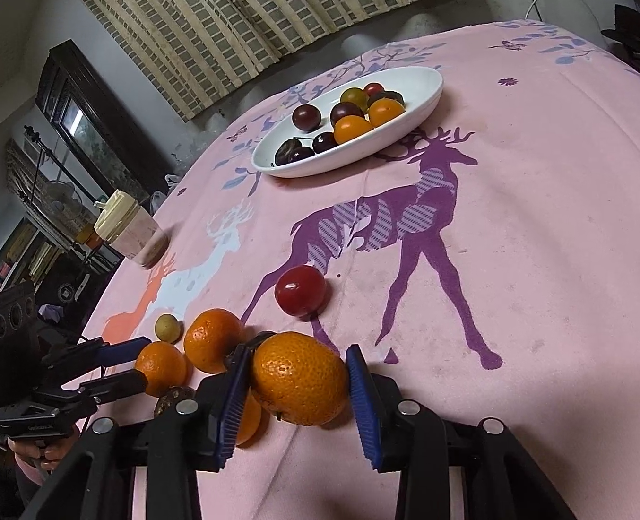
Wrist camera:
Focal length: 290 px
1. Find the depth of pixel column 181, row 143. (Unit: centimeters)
145.1 centimeters
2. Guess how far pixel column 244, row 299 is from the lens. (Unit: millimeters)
226 millimeters
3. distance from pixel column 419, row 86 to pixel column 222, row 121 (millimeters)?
1259 millimeters
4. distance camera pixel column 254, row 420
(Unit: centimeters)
12.9 centimeters
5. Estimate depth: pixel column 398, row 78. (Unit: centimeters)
33.9 centimeters
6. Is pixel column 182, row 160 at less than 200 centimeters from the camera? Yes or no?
yes
